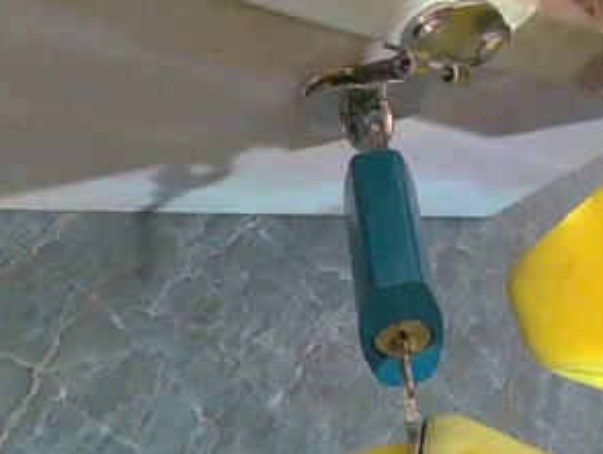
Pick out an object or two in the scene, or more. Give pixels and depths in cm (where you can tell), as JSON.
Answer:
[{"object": "box", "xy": [177, 81], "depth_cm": 11.7}, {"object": "key", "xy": [409, 391]}, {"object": "padlock", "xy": [384, 257], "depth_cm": 10.4}]

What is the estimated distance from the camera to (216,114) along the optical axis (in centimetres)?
13.0

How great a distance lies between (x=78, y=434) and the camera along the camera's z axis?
0.139 metres

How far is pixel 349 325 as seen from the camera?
188 mm

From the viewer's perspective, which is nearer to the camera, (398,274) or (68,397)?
(398,274)

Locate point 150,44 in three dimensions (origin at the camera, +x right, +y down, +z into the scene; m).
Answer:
(-0.019, -0.024, 0.106)

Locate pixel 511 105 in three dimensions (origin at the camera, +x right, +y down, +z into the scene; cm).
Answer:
(4.1, -2.4, 15.4)

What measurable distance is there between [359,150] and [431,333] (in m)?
0.035

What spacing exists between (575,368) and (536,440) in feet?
0.394

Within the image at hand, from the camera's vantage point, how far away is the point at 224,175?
15.6 centimetres

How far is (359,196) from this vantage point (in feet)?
0.370

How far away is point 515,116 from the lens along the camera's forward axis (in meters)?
0.161

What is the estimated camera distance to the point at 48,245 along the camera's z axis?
0.149 m

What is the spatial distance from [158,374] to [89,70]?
0.209ft

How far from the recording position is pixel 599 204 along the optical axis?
0.102m

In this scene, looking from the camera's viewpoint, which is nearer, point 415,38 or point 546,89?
point 415,38

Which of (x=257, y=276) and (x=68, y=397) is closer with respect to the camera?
(x=68, y=397)

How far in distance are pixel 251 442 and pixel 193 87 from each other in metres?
0.073
